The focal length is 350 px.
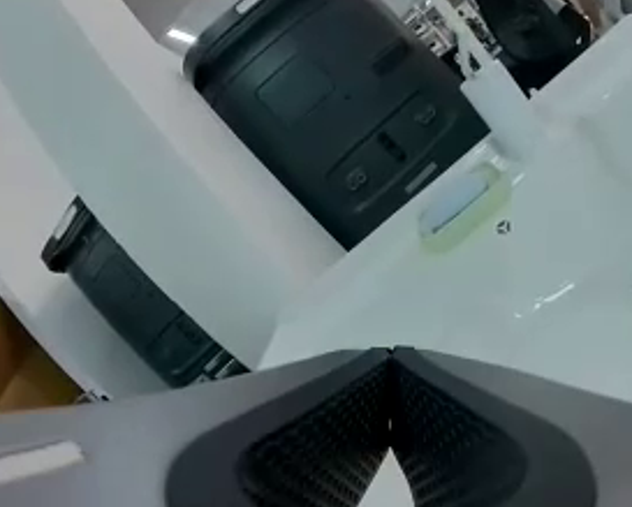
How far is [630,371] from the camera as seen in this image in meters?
0.239

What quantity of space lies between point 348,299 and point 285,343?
110 millimetres

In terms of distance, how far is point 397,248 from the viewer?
44.5 cm

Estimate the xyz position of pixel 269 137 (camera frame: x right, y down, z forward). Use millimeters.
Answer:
(-111, -257, 776)

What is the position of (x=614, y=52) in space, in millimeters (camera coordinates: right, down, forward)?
(363, -240, 285)

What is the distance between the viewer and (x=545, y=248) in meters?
0.338

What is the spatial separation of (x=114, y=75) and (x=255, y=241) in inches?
13.52

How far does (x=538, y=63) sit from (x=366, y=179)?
0.705 m

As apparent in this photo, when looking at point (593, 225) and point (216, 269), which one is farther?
point (216, 269)

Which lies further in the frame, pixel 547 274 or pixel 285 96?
pixel 285 96

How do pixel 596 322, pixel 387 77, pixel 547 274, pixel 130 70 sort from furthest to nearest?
1. pixel 387 77
2. pixel 130 70
3. pixel 547 274
4. pixel 596 322

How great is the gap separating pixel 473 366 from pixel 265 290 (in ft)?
1.666

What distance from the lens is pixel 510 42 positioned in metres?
0.844

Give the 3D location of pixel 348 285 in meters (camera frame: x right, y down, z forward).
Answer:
(0.043, 0.045, 0.486)

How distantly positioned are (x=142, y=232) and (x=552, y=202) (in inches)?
23.62

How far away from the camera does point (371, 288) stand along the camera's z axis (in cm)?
43.8

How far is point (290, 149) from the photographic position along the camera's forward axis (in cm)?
77.9

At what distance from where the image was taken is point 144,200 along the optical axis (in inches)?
21.86

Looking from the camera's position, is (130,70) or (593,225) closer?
(593,225)

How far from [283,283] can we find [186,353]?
665mm

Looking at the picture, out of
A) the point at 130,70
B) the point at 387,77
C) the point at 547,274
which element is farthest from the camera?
the point at 387,77

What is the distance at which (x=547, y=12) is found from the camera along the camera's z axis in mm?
784

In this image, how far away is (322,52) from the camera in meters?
0.716
